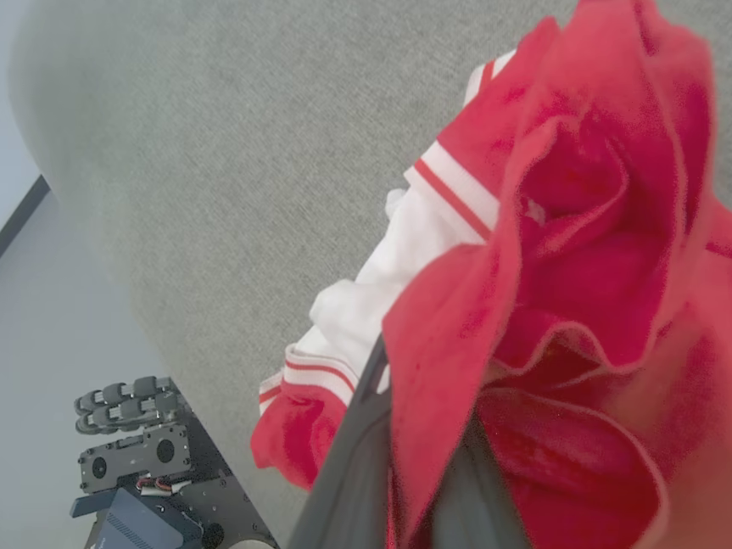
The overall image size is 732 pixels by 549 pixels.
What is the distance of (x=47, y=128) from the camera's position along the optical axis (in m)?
0.329

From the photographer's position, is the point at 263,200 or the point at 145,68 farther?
the point at 145,68

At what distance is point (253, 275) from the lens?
0.703ft

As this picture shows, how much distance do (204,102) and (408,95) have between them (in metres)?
0.127

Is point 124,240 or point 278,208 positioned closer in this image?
point 278,208

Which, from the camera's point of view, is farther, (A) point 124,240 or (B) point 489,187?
(A) point 124,240

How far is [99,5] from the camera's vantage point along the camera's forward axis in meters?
0.313

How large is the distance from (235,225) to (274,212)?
26 mm

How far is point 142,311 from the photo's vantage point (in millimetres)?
257

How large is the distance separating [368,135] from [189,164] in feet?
0.380

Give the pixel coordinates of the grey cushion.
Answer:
(240, 129)

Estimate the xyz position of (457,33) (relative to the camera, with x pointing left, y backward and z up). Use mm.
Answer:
(-40, -177, 105)

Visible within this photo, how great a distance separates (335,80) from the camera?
20.1 cm

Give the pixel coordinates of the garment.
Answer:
[605,298]

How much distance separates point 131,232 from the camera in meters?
0.268

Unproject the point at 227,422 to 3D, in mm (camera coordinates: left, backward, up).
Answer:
(70, -222, -77)

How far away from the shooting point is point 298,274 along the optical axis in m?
0.200

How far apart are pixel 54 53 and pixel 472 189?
0.370m

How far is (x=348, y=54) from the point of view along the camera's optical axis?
0.200 m
